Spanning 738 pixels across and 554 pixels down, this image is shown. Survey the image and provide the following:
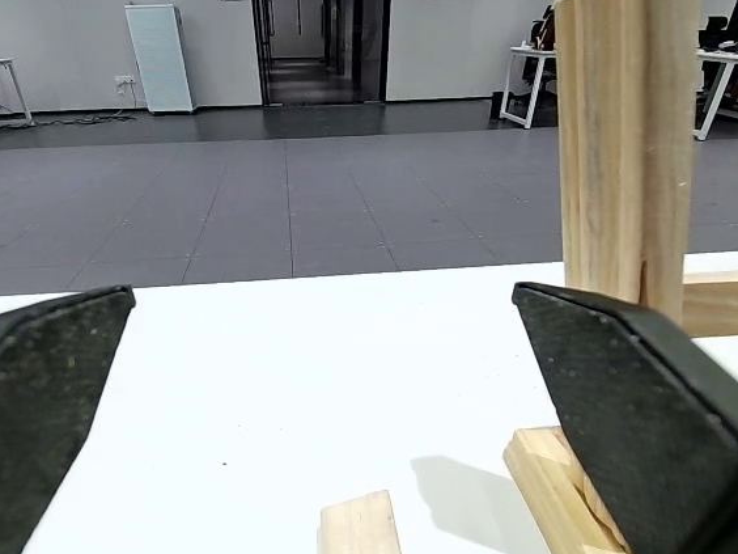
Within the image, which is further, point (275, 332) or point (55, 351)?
point (275, 332)

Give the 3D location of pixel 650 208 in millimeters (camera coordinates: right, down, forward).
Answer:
(87, -21, 128)

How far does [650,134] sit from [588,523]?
0.557ft

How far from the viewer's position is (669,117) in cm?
11.9

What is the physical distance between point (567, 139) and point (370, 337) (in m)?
0.25

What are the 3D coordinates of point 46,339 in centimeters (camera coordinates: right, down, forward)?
(-5.5, 1.1, 6.5)

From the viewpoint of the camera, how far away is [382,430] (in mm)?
266

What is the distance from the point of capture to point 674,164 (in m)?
0.12

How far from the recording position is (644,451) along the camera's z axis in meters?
0.06

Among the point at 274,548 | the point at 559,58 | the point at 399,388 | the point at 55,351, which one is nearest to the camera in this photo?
the point at 55,351

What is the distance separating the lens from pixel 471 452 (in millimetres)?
253

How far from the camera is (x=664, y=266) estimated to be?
13.4 centimetres

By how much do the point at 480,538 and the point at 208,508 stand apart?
14.9 centimetres

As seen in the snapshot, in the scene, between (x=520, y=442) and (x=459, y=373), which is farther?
(x=459, y=373)

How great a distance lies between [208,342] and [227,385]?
0.06 meters

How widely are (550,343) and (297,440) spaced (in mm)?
216

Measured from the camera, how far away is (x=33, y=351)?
0.204ft

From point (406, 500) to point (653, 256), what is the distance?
176mm

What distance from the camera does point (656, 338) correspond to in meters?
0.06

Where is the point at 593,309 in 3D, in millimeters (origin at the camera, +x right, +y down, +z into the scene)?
(39, 6, 71)

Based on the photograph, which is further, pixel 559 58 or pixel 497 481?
pixel 497 481

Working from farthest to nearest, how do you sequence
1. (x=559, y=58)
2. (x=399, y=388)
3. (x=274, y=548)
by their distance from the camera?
(x=399, y=388)
(x=274, y=548)
(x=559, y=58)

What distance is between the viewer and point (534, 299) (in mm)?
89
